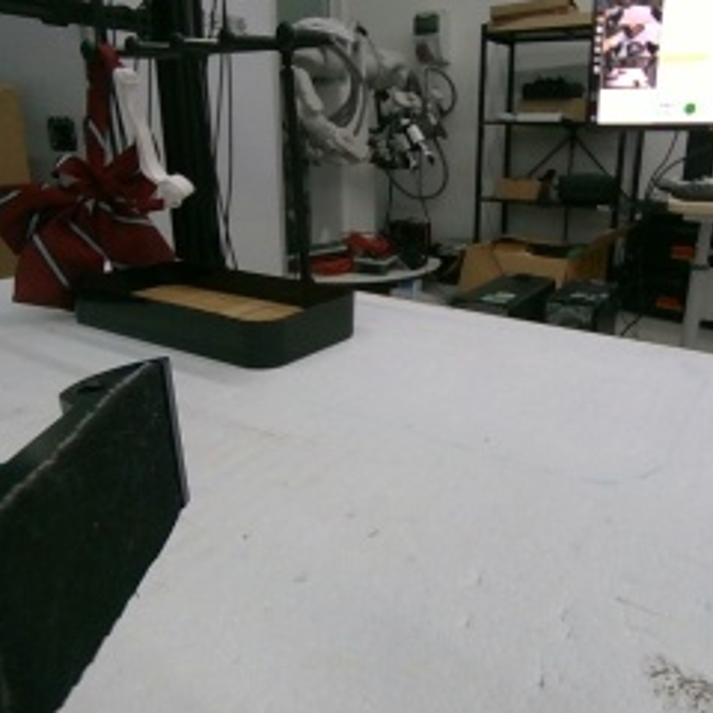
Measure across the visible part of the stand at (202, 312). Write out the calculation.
True span ≈ 19.8 cm
Opposite edges: (75, 293), (351, 335)
Span in the image = √((351 - 75)² + (335 - 293)²) = 279 px
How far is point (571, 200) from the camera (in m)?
2.985
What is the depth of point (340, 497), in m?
0.251
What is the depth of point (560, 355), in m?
0.412
